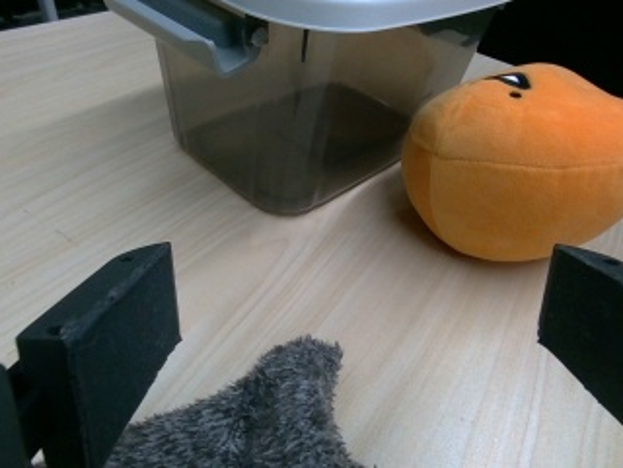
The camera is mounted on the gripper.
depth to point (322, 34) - 6.9 in
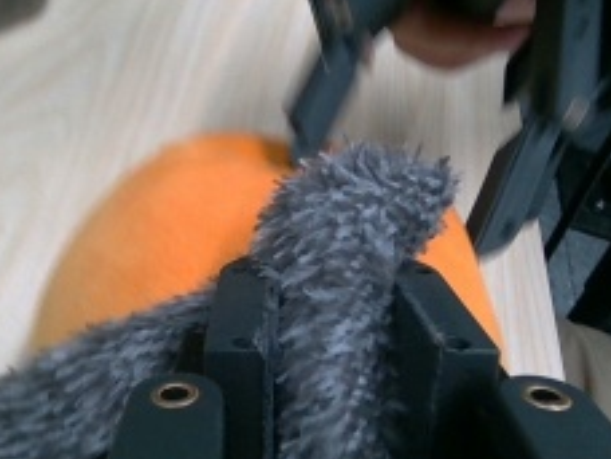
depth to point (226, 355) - 3.0 in
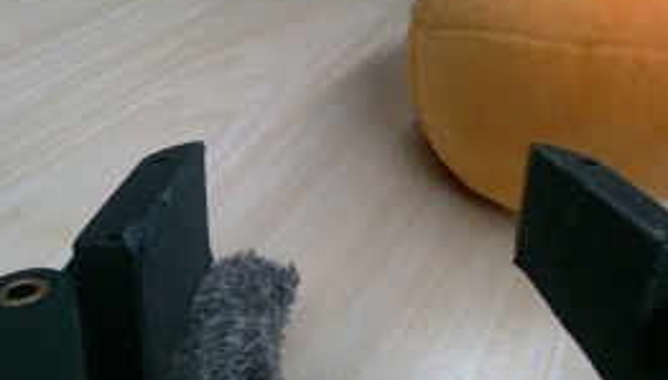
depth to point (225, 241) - 7.5 in
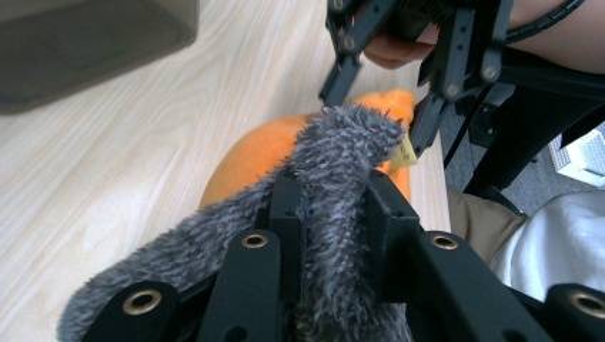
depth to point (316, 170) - 3.9 in
